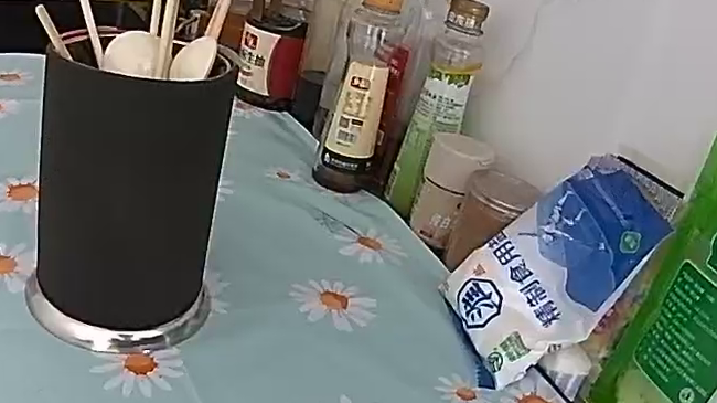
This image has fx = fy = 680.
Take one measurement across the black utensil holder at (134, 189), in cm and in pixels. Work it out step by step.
Real size ≈ 9.9 cm
Edge pixels: (41, 186), (215, 205)
Apparent size = √((215 − 41)² + (205 − 186)²) = 175 px
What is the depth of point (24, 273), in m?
0.44
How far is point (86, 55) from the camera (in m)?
0.38
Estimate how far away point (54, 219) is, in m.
0.37
